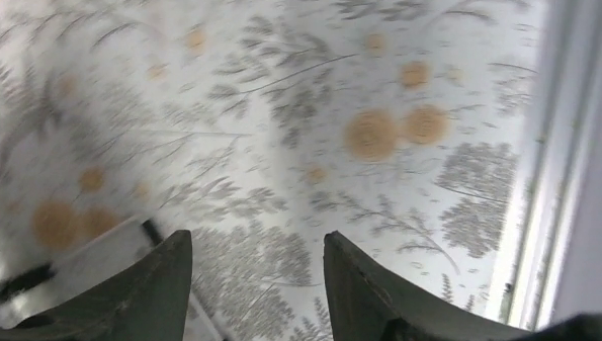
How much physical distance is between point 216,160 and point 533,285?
0.902ft

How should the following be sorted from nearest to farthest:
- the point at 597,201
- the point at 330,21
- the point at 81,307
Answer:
the point at 81,307, the point at 330,21, the point at 597,201

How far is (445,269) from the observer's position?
1.154ft

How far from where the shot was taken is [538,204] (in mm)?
360

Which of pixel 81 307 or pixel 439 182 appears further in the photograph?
pixel 439 182

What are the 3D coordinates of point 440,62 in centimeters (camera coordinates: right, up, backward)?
(10.1, 7.9, -33.4)

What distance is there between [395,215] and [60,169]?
27.8cm

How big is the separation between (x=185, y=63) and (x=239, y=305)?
0.661 feet

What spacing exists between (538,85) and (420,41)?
9.1 cm

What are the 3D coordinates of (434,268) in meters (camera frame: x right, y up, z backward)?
(0.104, -0.077, -0.352)

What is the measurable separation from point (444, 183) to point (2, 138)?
0.36m

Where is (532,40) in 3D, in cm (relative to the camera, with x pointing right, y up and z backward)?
(16.4, 9.2, -33.1)

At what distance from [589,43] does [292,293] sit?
0.954 ft

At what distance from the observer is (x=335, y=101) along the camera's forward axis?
0.34 meters

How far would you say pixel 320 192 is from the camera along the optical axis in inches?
13.69

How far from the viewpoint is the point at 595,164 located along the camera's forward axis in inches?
13.98

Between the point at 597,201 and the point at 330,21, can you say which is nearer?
the point at 330,21

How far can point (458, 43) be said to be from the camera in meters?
0.33

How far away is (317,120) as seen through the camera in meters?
0.34

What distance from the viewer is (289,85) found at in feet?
1.11

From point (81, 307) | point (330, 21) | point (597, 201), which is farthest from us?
point (597, 201)

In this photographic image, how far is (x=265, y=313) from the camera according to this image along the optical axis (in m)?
0.36

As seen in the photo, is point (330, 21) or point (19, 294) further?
point (19, 294)
